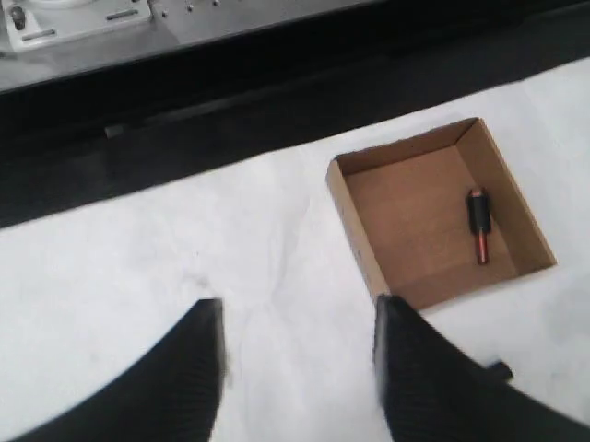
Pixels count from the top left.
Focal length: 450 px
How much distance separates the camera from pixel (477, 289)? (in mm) I'd say 418 millimeters.
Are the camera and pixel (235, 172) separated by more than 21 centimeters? Yes.
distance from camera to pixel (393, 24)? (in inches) Estimated at 19.6 inches.
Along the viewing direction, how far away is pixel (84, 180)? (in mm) That's 432 millimeters.
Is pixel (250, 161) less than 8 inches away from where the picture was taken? No.
